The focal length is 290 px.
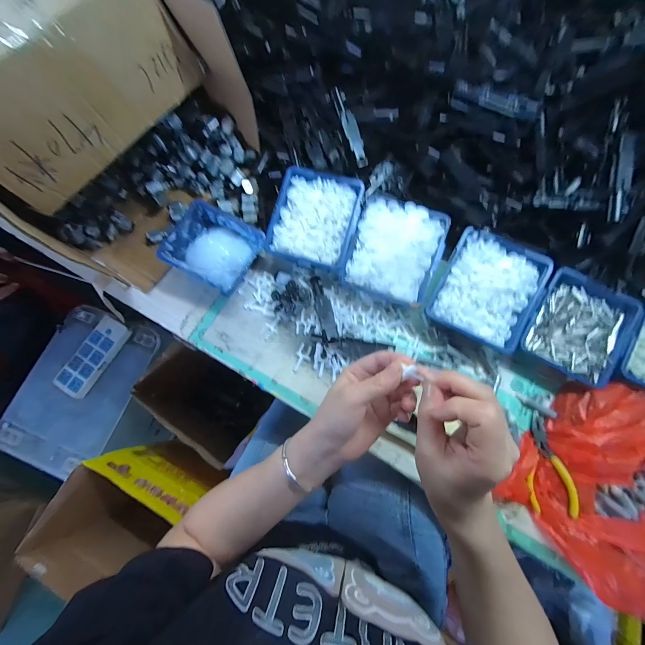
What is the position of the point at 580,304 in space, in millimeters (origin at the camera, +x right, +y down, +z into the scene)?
(343, -24, 380)

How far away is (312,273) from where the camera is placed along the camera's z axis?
1.482 ft

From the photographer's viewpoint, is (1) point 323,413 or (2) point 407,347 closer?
(1) point 323,413

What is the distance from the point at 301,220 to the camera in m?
0.428

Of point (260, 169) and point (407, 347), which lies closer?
point (407, 347)

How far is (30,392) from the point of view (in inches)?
30.95

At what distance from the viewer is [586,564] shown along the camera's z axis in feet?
1.033

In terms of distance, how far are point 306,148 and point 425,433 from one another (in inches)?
17.86

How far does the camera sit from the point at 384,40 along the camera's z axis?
44.0 centimetres

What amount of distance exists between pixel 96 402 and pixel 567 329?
1066 mm

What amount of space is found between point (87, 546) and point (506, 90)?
4.042ft

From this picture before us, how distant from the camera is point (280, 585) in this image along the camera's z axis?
23.6 centimetres

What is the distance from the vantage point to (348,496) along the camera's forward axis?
0.446 m

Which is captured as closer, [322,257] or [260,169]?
[322,257]

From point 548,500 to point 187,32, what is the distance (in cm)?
75.3

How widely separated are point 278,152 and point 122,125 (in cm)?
21.5

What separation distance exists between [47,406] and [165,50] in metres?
0.884

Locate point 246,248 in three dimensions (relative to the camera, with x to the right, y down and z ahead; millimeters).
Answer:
(-118, -115, 445)

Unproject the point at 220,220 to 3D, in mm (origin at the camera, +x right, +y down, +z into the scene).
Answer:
(-160, -160, 447)

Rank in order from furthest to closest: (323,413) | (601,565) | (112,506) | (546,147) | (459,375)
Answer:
(112,506) > (546,147) > (601,565) > (323,413) > (459,375)

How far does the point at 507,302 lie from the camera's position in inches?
14.91

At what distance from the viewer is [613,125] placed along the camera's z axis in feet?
1.274

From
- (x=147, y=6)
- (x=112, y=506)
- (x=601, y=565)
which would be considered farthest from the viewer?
(x=112, y=506)
